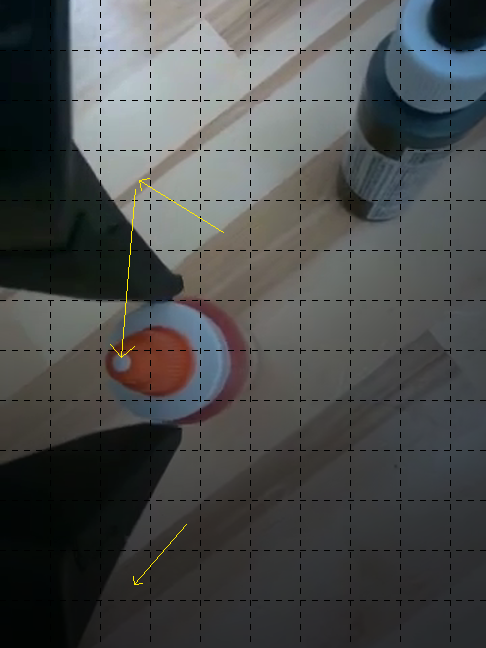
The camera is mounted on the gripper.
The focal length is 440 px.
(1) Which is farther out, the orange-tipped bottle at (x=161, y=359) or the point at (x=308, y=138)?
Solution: the point at (x=308, y=138)
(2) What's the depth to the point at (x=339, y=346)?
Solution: 7.5 inches
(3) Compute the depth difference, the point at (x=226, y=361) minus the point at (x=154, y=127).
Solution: -4.3 inches
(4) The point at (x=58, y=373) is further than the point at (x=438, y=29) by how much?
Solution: 4.2 inches
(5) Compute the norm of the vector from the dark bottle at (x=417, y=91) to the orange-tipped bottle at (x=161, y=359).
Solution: 3.5 inches
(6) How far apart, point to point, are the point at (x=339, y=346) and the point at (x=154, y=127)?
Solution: 5.2 inches
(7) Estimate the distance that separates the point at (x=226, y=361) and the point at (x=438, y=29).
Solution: 3.4 inches
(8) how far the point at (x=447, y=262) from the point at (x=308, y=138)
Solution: 3.3 inches
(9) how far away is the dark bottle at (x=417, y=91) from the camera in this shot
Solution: 4.1 inches
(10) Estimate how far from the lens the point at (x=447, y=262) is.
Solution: 7.4 inches
